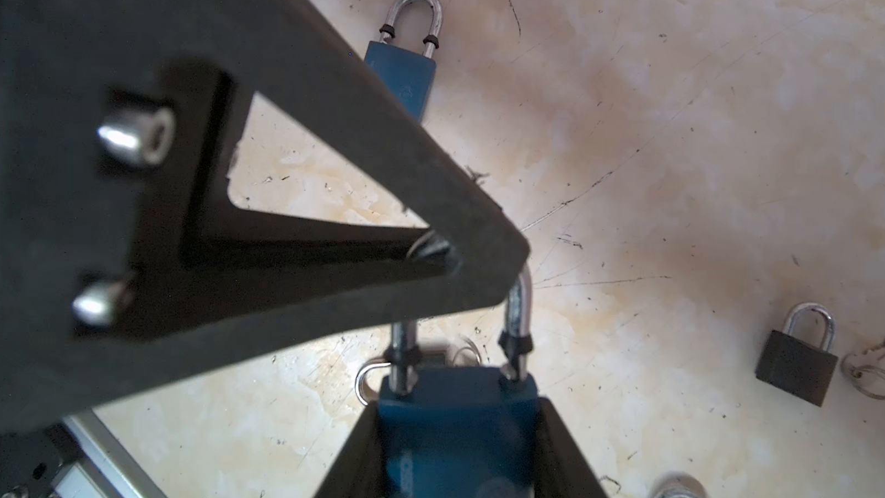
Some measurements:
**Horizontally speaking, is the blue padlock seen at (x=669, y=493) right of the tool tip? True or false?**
true

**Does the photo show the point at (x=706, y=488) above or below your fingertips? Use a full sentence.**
The point at (x=706, y=488) appears below the fingertips in the photo.

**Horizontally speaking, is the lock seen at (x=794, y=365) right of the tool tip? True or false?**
true

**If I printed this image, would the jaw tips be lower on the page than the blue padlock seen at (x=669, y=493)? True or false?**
False.

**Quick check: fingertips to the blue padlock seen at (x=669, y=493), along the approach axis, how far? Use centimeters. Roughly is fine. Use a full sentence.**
The forward distance from the fingertips along the gripper's pointing direction to the blue padlock seen at (x=669, y=493) is 6 centimeters.

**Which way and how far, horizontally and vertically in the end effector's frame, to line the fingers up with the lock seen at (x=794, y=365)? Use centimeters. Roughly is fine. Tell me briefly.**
The gripper should go 19 centimeters right and 7 centimeters down.

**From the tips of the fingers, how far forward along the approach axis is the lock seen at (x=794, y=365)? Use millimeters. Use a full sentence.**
Only counting the approach direction, the lock seen at (x=794, y=365) is forward of the fingertip plane by 84 millimeters.

